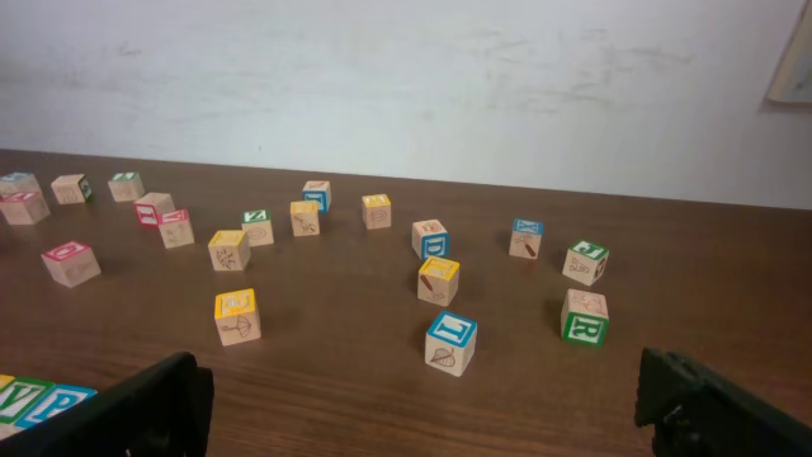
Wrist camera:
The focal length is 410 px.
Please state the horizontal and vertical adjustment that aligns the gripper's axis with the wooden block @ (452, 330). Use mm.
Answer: It's 36 mm to the right and 125 mm down.
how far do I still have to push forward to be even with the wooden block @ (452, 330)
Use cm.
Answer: I'd say 17.4 cm.
